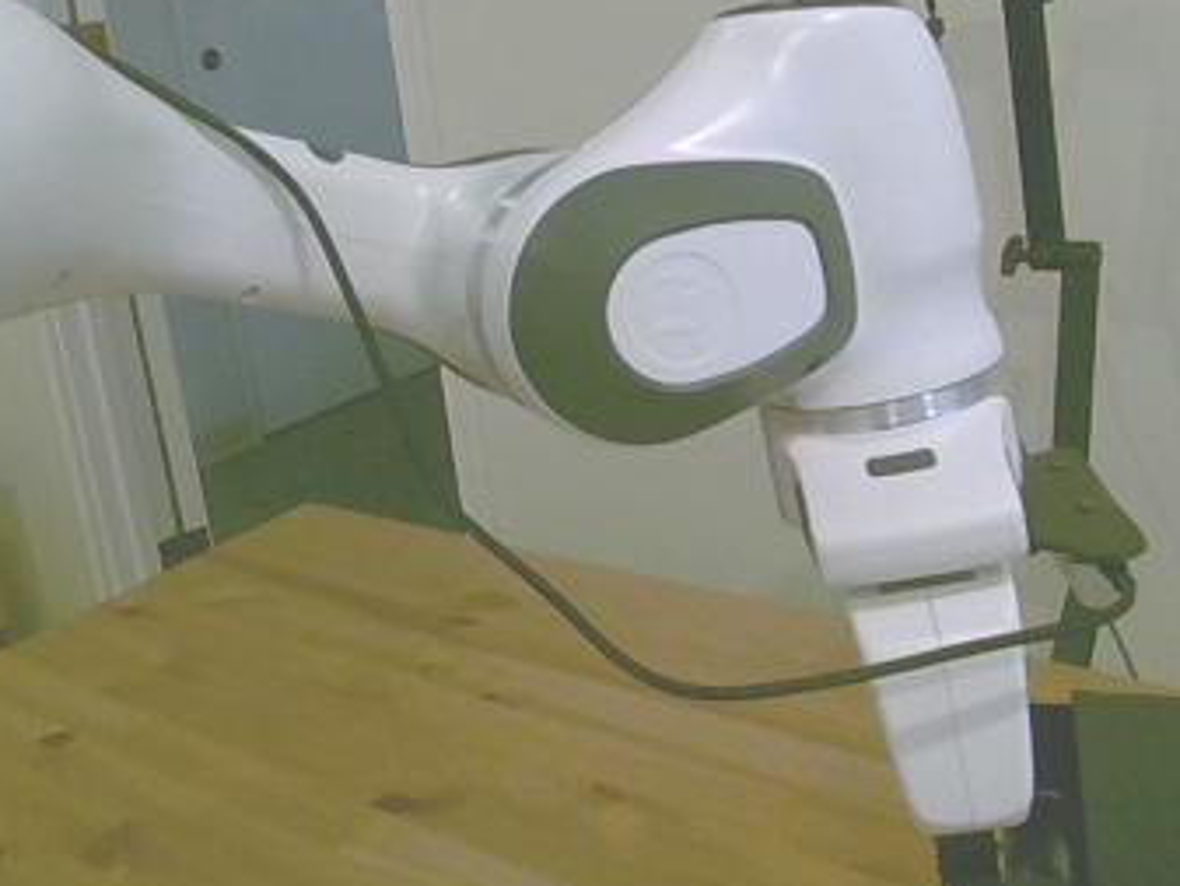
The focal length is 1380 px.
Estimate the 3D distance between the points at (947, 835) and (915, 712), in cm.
12.5
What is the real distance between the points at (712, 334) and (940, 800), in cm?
15.5
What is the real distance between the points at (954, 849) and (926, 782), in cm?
11.7
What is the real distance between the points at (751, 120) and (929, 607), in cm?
15.7
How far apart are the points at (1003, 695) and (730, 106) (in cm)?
19.3
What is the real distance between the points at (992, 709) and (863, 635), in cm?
4.2
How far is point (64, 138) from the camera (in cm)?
38.3
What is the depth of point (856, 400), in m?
0.447
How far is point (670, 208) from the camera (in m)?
0.401
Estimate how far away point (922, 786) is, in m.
0.411
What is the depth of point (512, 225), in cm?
42.4
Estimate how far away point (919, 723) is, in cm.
40.9
